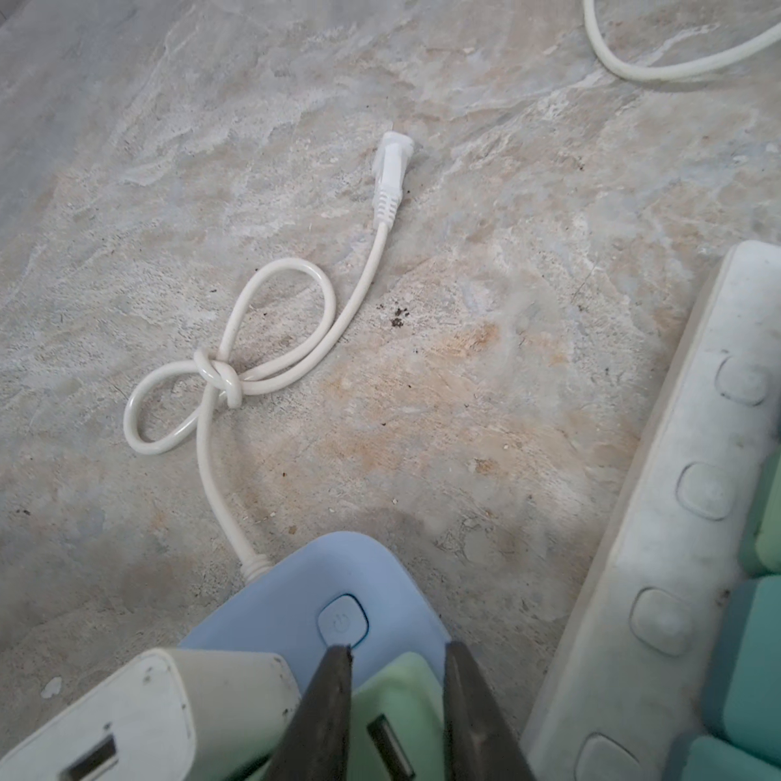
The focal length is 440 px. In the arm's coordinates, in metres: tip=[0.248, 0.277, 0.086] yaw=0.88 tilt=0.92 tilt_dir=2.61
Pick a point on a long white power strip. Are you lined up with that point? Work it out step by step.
Long white power strip: at (616, 701)
Going straight down, the gripper lands at: (434, 654)
Gap right in the image ≈ 0.055 m
Gap up in the image ≈ -0.009 m
Image right, in the arm's axes = (cos(yaw), sin(yaw)) = (cos(0.88), sin(0.88)) = (0.637, 0.771)
Image up, in the arm's axes = (-sin(yaw), cos(yaw)) = (-0.771, 0.637)
Move = gap right · image right + gap up · image up = 0.055 · (0.637, 0.771) + (-0.009) · (-0.771, 0.637) = (0.042, 0.037) m
Target = tip + move = (0.248, 0.277) + (0.042, 0.037) = (0.290, 0.314) m
Distance to move = √(0.042² + 0.037²) = 0.056 m
Lined up (within 0.02 m)? 0.056 ≥ 0.02, so no
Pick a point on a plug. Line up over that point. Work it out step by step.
Plug: at (395, 150)
Going straight down, the gripper lands at: (434, 654)
Gap right in the image ≈ -0.013 m
Gap up in the image ≈ 0.247 m
Image right, in the arm's axes = (cos(yaw), sin(yaw)) = (cos(0.88), sin(0.88)) = (0.637, 0.771)
Image up, in the arm's axes = (-sin(yaw), cos(yaw)) = (-0.771, 0.637)
Move = gap right · image right + gap up · image up = -0.013 · (0.637, 0.771) + 0.247 · (-0.771, 0.637) = (-0.199, 0.147) m
Target = tip + move = (0.248, 0.277) + (-0.199, 0.147) = (0.049, 0.424) m
Distance to move = √((-0.199)² + 0.147²) = 0.247 m
Lined up before moving (within 0.02 m)? 0.247 ≥ 0.02, so no
